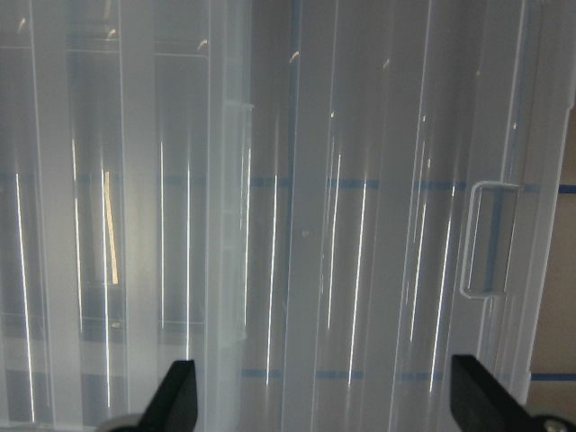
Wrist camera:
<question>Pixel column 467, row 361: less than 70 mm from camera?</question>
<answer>no</answer>
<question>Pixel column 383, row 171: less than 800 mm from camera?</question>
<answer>yes</answer>
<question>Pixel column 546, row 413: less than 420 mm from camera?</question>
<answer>no</answer>
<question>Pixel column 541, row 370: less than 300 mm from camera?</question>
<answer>no</answer>
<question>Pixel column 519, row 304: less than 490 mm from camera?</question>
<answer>yes</answer>
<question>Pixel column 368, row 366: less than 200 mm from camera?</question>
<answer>no</answer>
